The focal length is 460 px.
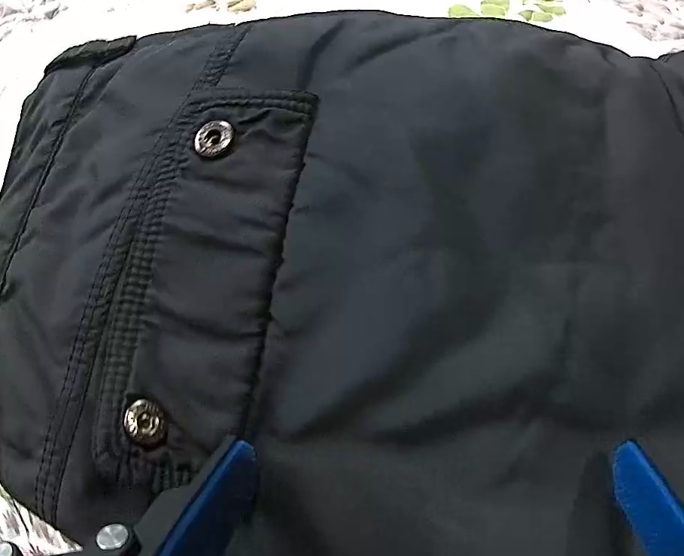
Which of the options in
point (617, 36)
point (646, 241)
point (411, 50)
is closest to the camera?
point (646, 241)

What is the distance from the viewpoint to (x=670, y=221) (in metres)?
0.119

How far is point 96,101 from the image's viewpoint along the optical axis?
156 millimetres

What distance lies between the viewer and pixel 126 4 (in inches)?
11.29

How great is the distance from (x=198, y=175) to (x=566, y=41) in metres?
0.144

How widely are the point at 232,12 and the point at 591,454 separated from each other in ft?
0.978

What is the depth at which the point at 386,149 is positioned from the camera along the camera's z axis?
0.436ft

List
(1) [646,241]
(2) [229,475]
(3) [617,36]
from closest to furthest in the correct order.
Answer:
(2) [229,475] < (1) [646,241] < (3) [617,36]

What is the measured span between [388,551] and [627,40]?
31.0 cm

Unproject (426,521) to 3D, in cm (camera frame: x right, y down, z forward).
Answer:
(2.0, 6.3, 10.7)

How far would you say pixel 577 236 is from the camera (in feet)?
0.395

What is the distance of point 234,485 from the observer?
99 millimetres

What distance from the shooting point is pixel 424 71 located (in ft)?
0.465

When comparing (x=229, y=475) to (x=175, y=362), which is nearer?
(x=229, y=475)

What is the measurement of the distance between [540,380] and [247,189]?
99mm

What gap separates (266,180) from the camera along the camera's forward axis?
133mm

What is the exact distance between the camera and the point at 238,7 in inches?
10.12

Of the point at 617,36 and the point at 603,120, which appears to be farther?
the point at 617,36

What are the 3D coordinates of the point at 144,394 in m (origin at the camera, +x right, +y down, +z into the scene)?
(-0.056, 0.030, 0.117)

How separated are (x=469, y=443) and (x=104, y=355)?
104mm

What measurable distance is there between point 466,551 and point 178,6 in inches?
13.58

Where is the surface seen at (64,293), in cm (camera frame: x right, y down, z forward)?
(-8.9, 0.3, 12.8)

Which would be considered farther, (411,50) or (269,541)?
(411,50)
